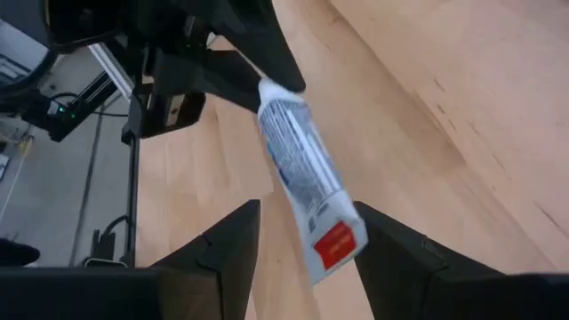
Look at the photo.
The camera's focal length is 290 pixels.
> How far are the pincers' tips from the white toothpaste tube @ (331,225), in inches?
0.6 inches
